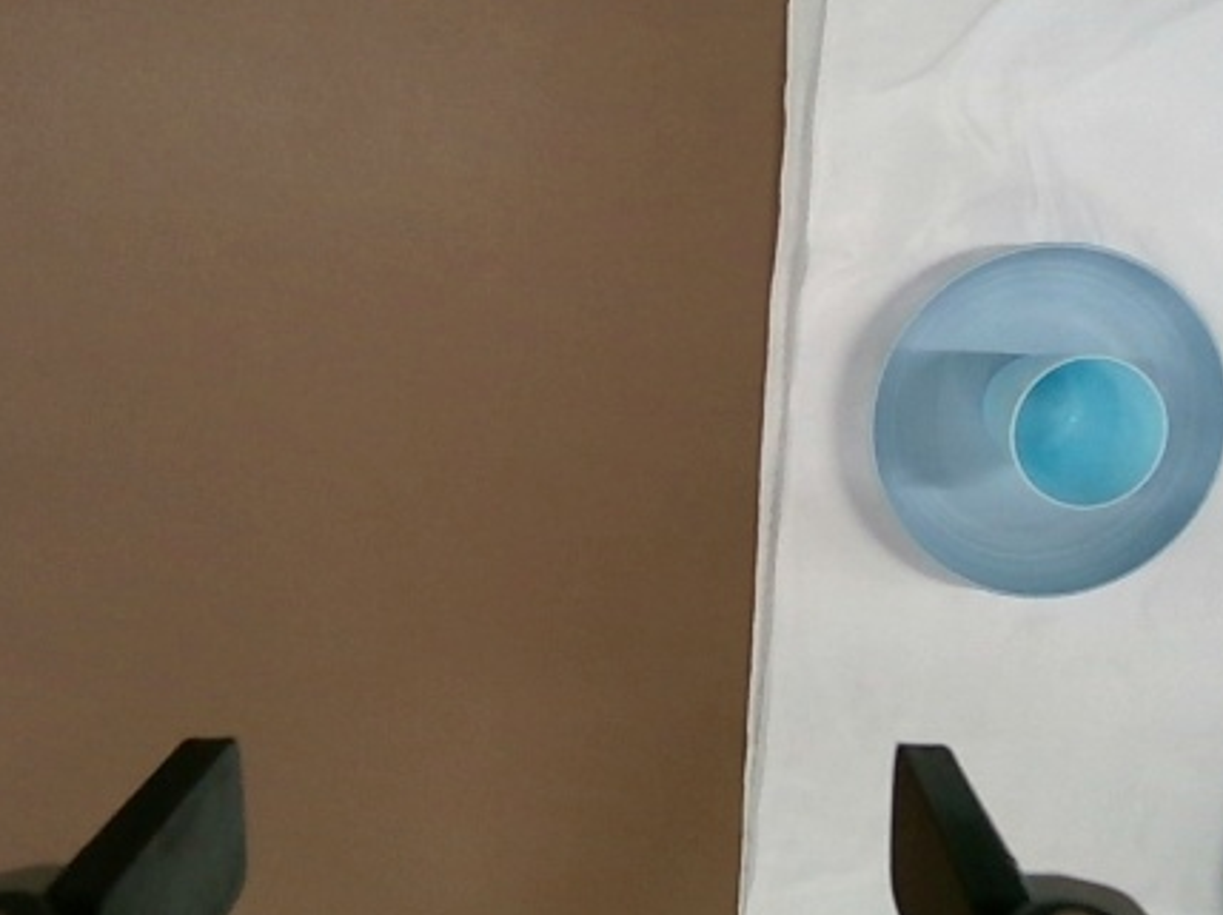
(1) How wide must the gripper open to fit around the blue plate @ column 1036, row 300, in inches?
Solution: roughly 7.7 inches
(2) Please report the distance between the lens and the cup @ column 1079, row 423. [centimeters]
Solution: roughly 58.3 centimeters
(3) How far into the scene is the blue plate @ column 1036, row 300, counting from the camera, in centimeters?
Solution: roughly 60.9 centimeters
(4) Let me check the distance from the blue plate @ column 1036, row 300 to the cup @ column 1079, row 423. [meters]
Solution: roughly 0.073 meters
